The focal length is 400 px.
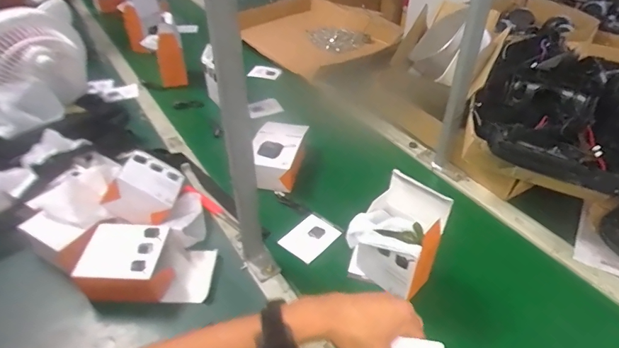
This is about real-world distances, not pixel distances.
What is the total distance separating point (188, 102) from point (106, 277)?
0.539 metres

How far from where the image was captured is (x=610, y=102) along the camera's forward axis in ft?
2.413

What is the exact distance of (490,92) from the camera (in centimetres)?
78.4

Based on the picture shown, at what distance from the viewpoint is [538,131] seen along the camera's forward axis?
26.13 inches

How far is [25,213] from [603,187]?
0.894 metres

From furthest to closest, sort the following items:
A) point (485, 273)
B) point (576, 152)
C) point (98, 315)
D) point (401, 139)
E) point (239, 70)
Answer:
point (401, 139) > point (485, 273) > point (576, 152) > point (98, 315) > point (239, 70)

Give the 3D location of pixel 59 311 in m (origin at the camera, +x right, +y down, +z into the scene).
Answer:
(-0.360, 0.199, 0.584)

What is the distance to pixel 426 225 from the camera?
1.817 ft

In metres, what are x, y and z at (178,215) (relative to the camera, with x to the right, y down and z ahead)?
(-0.212, 0.067, 0.653)

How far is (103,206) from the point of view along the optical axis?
0.610m

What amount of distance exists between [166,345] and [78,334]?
0.263 meters

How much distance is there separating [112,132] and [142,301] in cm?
42.4

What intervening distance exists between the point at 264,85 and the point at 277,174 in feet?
1.540

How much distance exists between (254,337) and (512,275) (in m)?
0.540

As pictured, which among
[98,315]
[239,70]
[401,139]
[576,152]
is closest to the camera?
[239,70]

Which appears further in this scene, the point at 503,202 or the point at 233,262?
the point at 503,202

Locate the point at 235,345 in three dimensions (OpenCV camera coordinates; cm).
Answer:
(-6.9, 16.1, 37.8)

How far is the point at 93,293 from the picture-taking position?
57.0cm

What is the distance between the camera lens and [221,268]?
623 millimetres

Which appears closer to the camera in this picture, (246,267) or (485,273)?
(246,267)

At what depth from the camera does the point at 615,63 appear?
0.904 m

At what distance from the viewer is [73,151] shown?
2.400ft

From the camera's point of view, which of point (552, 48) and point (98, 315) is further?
point (552, 48)
